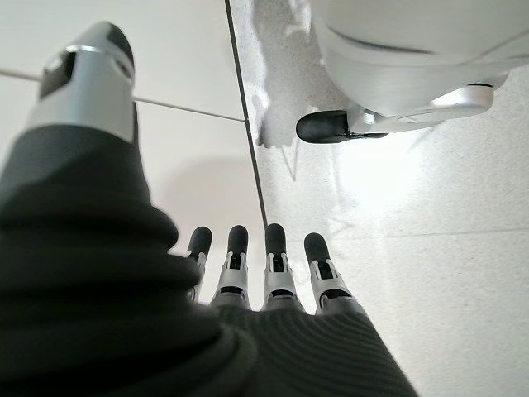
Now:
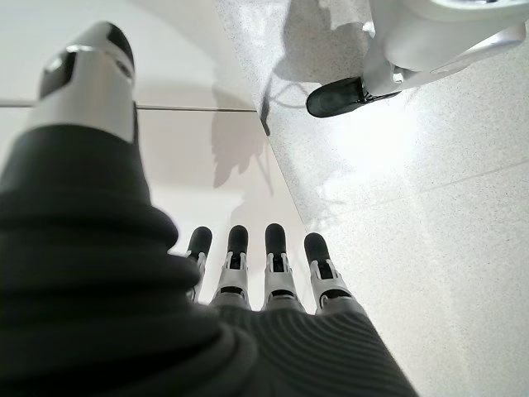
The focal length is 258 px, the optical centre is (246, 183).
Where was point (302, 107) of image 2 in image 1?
[292, 128]
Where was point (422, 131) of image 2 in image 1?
[401, 178]
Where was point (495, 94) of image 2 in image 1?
[478, 158]
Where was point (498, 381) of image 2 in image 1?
out of view
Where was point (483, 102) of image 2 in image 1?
[465, 163]
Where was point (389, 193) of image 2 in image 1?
[358, 230]
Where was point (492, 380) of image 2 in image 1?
out of view
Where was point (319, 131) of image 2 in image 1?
[303, 155]
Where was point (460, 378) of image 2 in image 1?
out of view
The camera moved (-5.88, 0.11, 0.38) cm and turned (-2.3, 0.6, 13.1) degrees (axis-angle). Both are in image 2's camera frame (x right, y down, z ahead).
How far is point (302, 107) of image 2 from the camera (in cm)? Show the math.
Same point in image 1: (292, 128)
Lens distortion: small
Corrected for the turn = (292, 128) rotated by (2.3, -0.6, -13.1) degrees = (275, 108)
Shift in x = 275 - 302 = -27 px
Pixels from centre = 275 - 246 = 29 px
Depth = (focal length · move right - pixels from centre · move ahead) / shift = (258 · (-5.88) - 29 · 0.38) / (-27) = (-1517.04 - 11.02) / (-27) = -1528.06 / (-27) = 56.6 cm
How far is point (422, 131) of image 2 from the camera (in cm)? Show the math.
Same point in image 1: (401, 178)
Lens distortion: too large to triangulate
Depth by eye ≈ 54.3 cm
